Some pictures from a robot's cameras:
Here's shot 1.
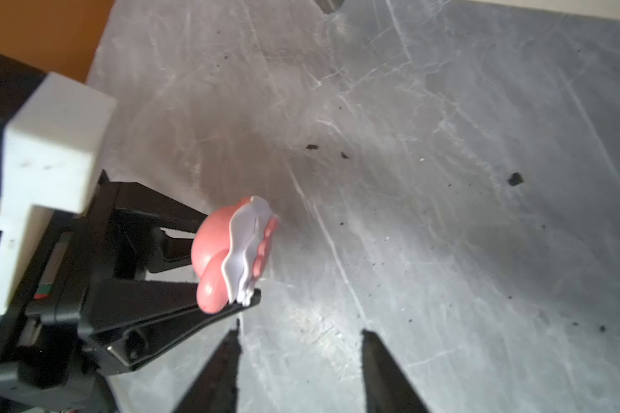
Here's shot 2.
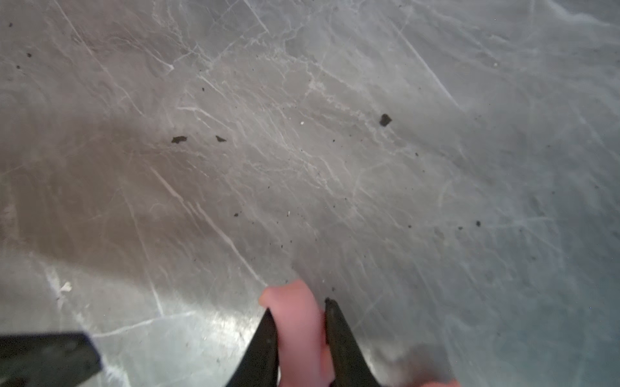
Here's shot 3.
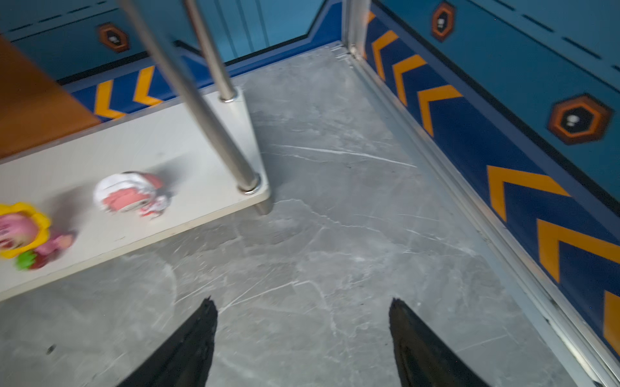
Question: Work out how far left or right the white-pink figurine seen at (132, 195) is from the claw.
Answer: 6.5 inches left

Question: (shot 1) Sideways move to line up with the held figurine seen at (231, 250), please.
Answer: 1.1 inches left

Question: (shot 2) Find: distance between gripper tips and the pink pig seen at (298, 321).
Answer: 0.6 inches

